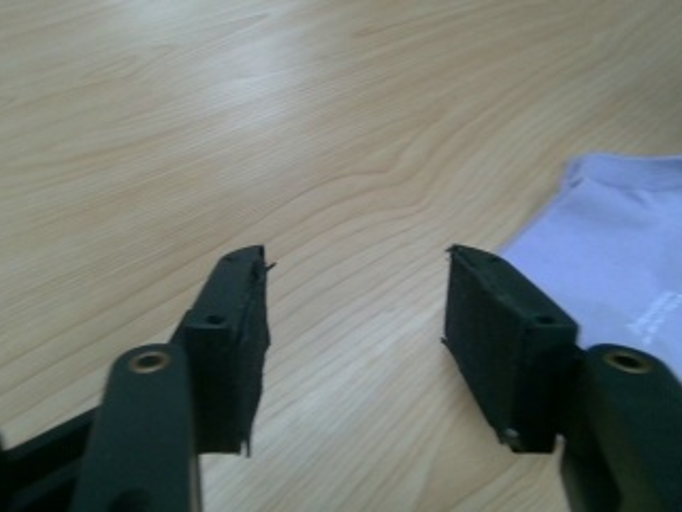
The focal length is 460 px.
Range to the spot at (602, 169) (cm)?
25.2 cm.
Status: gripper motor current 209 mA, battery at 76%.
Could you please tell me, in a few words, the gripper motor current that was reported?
209 mA
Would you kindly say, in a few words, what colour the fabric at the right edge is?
Light purple-blue
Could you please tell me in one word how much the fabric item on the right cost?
Unknown
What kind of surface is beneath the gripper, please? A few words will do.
A light wood-grain surface
camera to the spot near (651, 261) distance pls
[cm]
22.5 cm.
